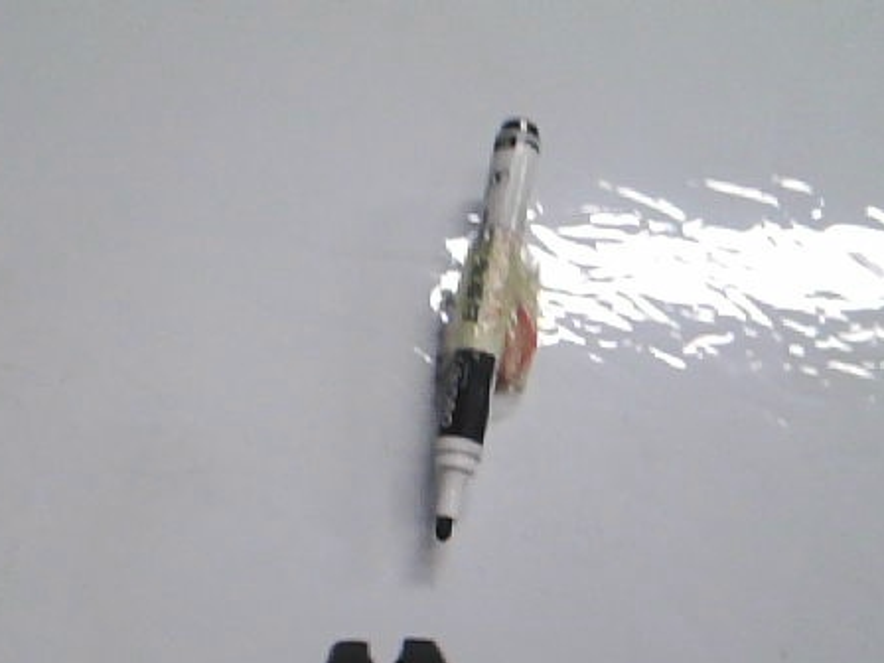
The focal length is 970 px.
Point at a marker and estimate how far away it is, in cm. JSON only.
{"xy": [482, 324], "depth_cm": 29.7}
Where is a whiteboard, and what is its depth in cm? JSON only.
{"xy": [99, 265], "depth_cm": 32.8}
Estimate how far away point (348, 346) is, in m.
0.321
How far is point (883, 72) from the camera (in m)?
0.360
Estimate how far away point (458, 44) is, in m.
0.361
